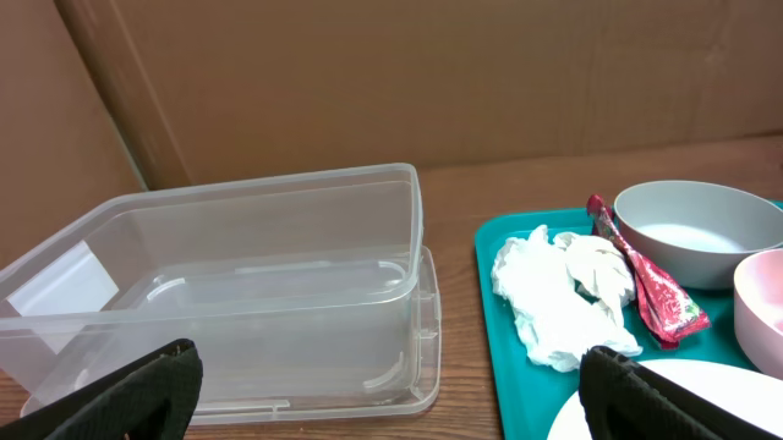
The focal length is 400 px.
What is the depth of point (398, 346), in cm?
25.3
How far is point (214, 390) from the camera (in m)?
0.276
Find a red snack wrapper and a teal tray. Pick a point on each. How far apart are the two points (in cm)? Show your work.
Red snack wrapper: at (675, 318), depth ≈ 27.2 cm
Teal tray: at (534, 389), depth ≈ 26.2 cm
Gap across the image ≈ 11.1 cm
Depth gap = 27.2 − 26.2 = 1.0 cm
Straight-line distance = √(gap across the image² + depth gap²) = √(11.1² + 1.0²) = 11.1 cm
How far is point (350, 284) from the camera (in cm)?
38.7
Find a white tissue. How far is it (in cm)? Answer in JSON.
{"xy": [564, 325], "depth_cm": 28.0}
